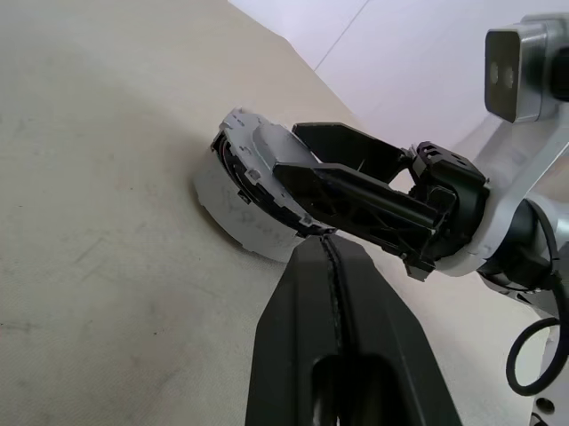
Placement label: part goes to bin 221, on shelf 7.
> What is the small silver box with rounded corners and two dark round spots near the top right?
It looks like a camera or sensor mounted on the robot arm.
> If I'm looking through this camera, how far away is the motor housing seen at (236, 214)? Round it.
18 centimeters.
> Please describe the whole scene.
A robot arm with a black two-fingered gripper reaches in from the right toward a round silver-grey part on a pale, lightly marked surface. The black fingers of another gripper show at the bottom of the view. A plain pale wall or panel is behind.
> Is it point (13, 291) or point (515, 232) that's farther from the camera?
Point (515, 232).
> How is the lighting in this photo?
Soft and fairly even
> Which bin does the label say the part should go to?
The label says the part should go to bin 221.
